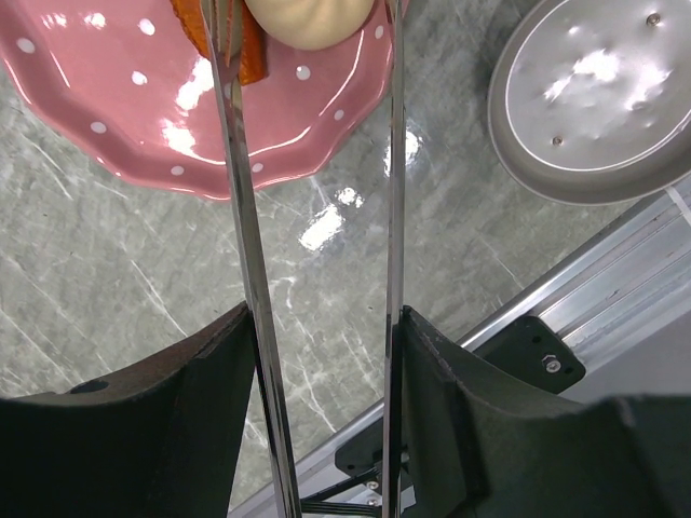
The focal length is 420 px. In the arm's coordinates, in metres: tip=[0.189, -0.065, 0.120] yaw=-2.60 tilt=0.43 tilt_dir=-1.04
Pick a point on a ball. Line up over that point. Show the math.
Ball: pixel (314, 22)
Going straight down, the gripper lands at: (335, 208)
Gap right in the image: about -0.007 m
Gap up in the image: about 0.095 m
Image right, in the arm's axes = (cos(yaw), sin(yaw)) = (cos(-2.60), sin(-2.60)) = (-0.857, -0.516)
Image up, in the arm's axes = (-sin(yaw), cos(yaw)) = (0.516, -0.857)
Move = gap right * image right + gap up * image up = -0.007 * (-0.857, -0.516) + 0.095 * (0.516, -0.857) = (0.055, -0.078) m
New position = tip + move = (0.189, -0.065) + (0.055, -0.078) = (0.244, -0.143) m
Distance to move = sqrt(0.055^2 + (-0.078)^2) = 0.095 m
Lined up before the move (within 0.02 m)? 0.095 >= 0.02, so no
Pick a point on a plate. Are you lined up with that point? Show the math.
Plate: pixel (129, 119)
Going straight down, the gripper lands at: (335, 208)
Gap right in the image: about -0.108 m
Gap up in the image: about 0.052 m
Image right, in the arm's axes = (cos(yaw), sin(yaw)) = (cos(-2.60), sin(-2.60)) = (-0.857, -0.516)
Image up, in the arm's axes = (-sin(yaw), cos(yaw)) = (0.516, -0.857)
Move = gap right * image right + gap up * image up = -0.108 * (-0.857, -0.516) + 0.052 * (0.516, -0.857) = (0.119, 0.011) m
New position = tip + move = (0.189, -0.065) + (0.119, 0.011) = (0.308, -0.054) m
Distance to move = sqrt(0.119^2 + 0.011^2) = 0.120 m
Lined up (within 0.02 m)? 0.120 >= 0.02, so no
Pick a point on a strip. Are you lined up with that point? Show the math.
Strip: pixel (249, 65)
Going straight down, the gripper lands at: (335, 208)
Gap right in the image: about -0.039 m
Gap up in the image: about 0.078 m
Image right, in the arm's axes = (cos(yaw), sin(yaw)) = (cos(-2.60), sin(-2.60)) = (-0.857, -0.516)
Image up, in the arm's axes = (-sin(yaw), cos(yaw)) = (0.516, -0.857)
Move = gap right * image right + gap up * image up = -0.039 * (-0.857, -0.516) + 0.078 * (0.516, -0.857) = (0.074, -0.047) m
New position = tip + move = (0.189, -0.065) + (0.074, -0.047) = (0.263, -0.112) m
Distance to move = sqrt(0.074^2 + (-0.047)^2) = 0.088 m
Lined up (within 0.02 m)? 0.088 >= 0.02, so no
